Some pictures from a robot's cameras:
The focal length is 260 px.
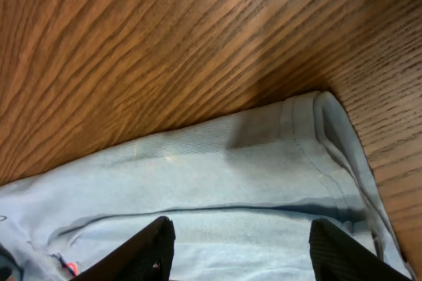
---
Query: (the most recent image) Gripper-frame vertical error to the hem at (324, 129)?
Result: Up 22 mm.
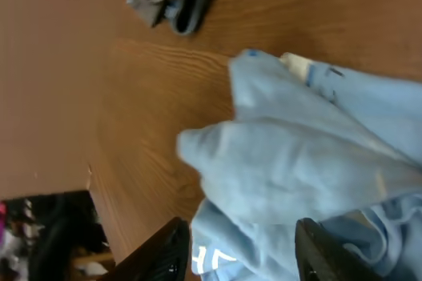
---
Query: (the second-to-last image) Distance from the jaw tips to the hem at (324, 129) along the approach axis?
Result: 43 mm.
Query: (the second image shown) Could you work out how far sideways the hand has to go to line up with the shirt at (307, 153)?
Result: Right 33 mm.
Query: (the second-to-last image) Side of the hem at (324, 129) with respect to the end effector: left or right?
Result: Right.
